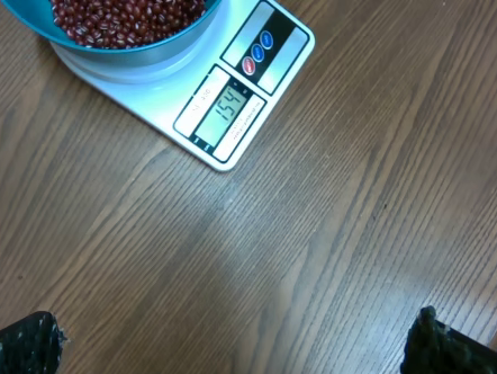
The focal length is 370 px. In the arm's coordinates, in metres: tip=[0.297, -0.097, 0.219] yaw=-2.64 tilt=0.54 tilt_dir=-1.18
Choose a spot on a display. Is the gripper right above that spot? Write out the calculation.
Display: at (220, 116)
Where the gripper would land: (218, 262)
Error right in the picture ≈ -0.001 m
Error up in the picture ≈ 0.125 m
Picture right, in the arm's axes = (cos(yaw), sin(yaw)) = (cos(-2.64), sin(-2.64)) = (-0.877, -0.481)
Picture up, in the arm's axes = (-sin(yaw), cos(yaw)) = (0.481, -0.877)
Move = error right × picture right + error up × picture up = -0.001 × (-0.877, -0.481) + 0.125 × (0.481, -0.877) = (0.061, -0.109) m
Goal = tip + move = (0.297, -0.097) + (0.061, -0.109) = (0.358, -0.206) m
Distance to move = √(0.061² + (-0.109)²) = 0.125 m
Lined up (within 0.02 m)? 0.125 ≥ 0.02, so no
